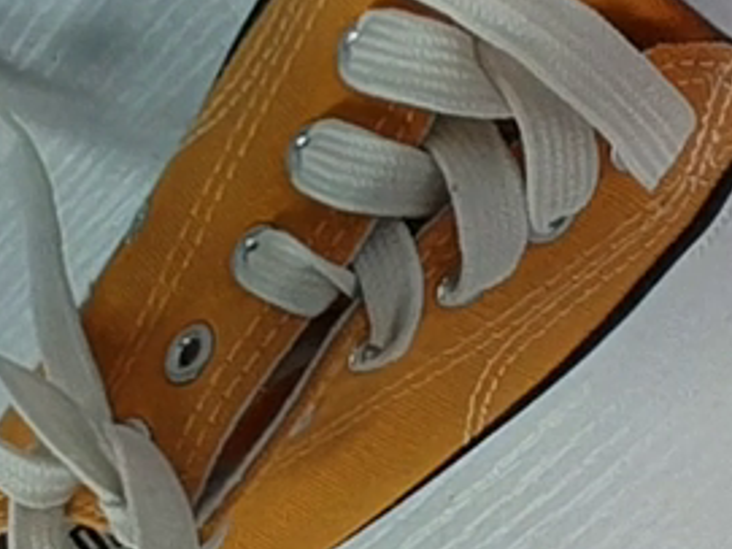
The surface at x=17, y=331 has a depth from the camera of 21 cm.
Measured point to point, the surface at x=309, y=198 and the surface at x=287, y=87 are 2 cm apart.
The surface at x=411, y=212 and the surface at x=468, y=60 sit about 2 cm from each other.
In this image, the depth of the surface at x=411, y=212 is roughly 13 cm.
The range from the camera to the surface at x=347, y=336 is 13 cm.
